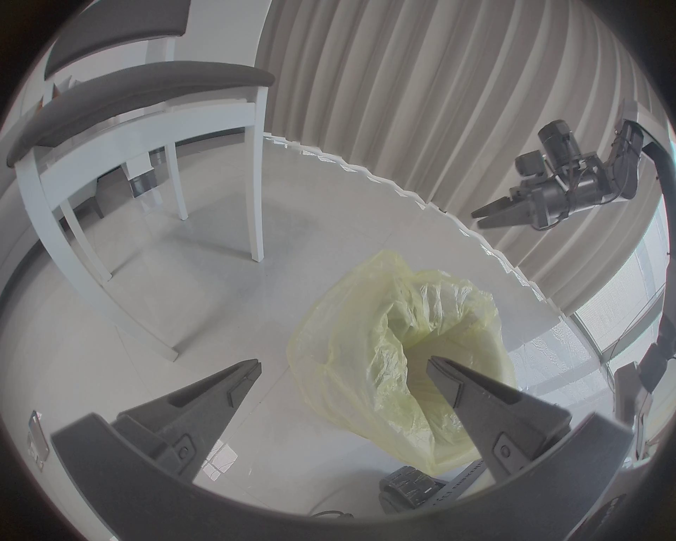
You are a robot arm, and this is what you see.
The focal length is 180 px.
closest to lens, the point at x=191, y=165 or the point at x=294, y=422 - The point at x=294, y=422.
the point at x=283, y=156 camera distance - 1.150 m.
nearest to cam (the point at x=265, y=169|the point at x=269, y=264) - The point at x=269, y=264.
the point at x=225, y=270 or the point at x=381, y=230 nearer camera - The point at x=225, y=270.
spatial distance the point at x=294, y=422 to the point at x=191, y=165 - 1.335 m.
